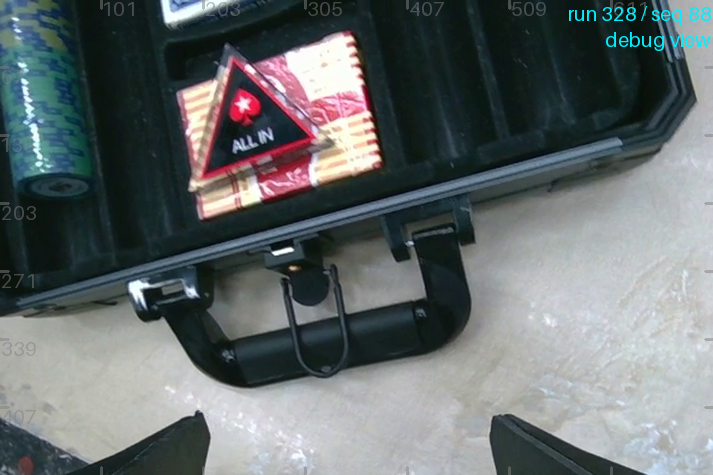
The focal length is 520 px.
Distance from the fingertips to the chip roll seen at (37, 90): 24 cm.
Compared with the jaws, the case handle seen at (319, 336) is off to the left.
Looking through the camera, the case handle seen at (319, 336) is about 24 cm away.
